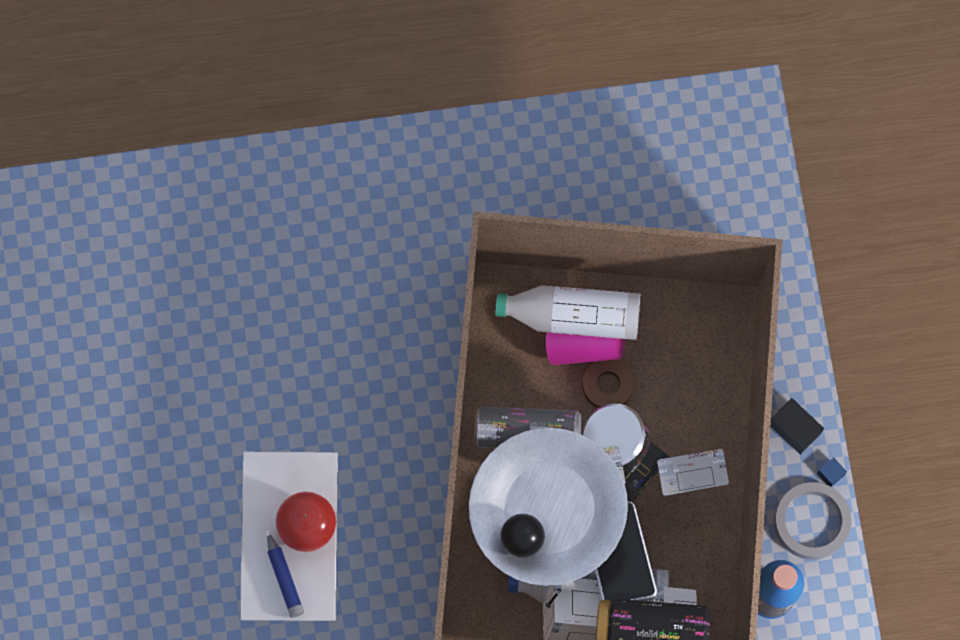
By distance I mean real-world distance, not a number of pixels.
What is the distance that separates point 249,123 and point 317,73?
0.136 metres

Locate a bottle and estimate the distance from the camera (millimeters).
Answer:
[779, 588], 4096 millimeters

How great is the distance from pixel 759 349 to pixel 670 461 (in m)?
0.203

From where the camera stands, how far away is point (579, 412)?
14.090ft

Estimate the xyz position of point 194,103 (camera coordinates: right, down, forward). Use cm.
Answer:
(-45.2, -34.3, 508.4)

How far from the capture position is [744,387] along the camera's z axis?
4.308 metres

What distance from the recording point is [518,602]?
4.231 meters

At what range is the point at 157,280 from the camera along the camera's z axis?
14.200ft

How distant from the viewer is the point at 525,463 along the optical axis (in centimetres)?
411.6

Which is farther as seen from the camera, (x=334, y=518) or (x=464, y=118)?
(x=464, y=118)

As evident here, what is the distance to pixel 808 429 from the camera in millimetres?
4264

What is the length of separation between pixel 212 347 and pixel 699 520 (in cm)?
69.1

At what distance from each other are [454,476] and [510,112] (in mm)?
598

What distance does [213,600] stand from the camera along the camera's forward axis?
4.226 metres

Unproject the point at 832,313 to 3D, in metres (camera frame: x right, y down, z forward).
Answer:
(0.552, -0.010, 5.026)

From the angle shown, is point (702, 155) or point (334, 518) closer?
point (334, 518)

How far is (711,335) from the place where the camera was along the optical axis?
432.5 centimetres
